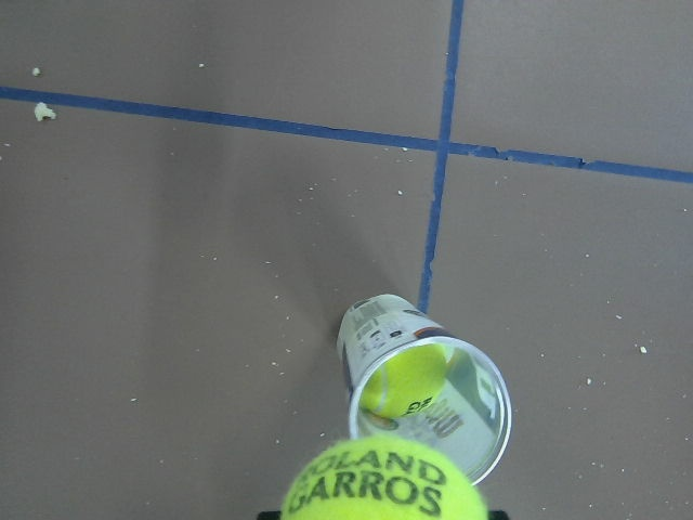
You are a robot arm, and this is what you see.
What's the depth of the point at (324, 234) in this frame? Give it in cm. 44.3 centimeters
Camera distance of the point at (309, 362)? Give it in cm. 44.8 centimeters
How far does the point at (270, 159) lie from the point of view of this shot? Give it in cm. 43.8 centimeters
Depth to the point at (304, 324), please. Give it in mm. 446 millimeters
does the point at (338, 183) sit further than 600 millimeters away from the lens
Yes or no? no
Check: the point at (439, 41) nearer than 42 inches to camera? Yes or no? yes
